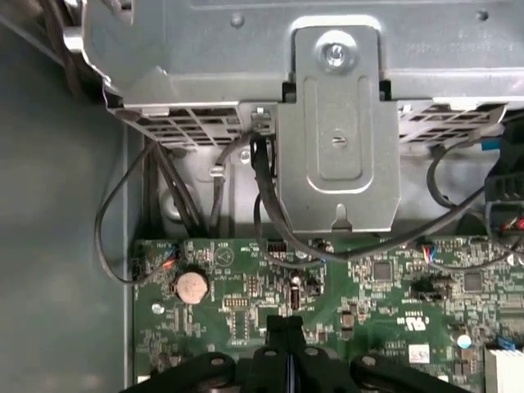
Distance (the green circuit board located at [370, 303], the metal bracket located at [339, 176]): 12 centimetres.
width of the metal bracket located at [339, 176]: 5 centimetres.
true length of the metal bracket located at [339, 176]: 8 centimetres.
camera depth of the green circuit board: 21 centimetres.
